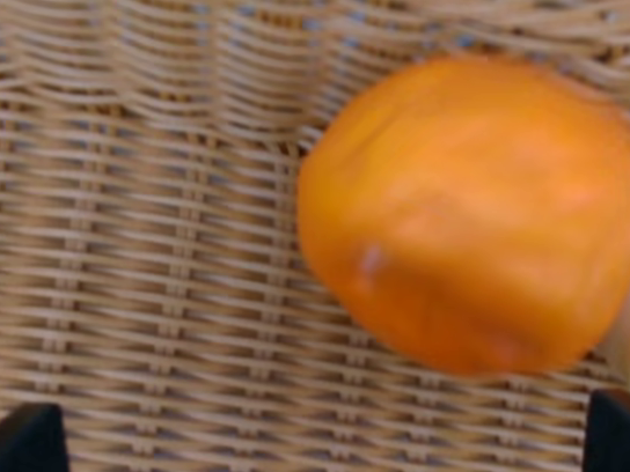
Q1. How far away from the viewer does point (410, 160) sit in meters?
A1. Roughly 0.164 metres

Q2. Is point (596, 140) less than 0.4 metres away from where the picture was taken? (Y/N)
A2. Y

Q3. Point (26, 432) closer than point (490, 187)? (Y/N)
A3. Y

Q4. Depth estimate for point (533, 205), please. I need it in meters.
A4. Roughly 0.159 metres

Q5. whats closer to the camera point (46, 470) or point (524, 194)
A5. Point (46, 470)

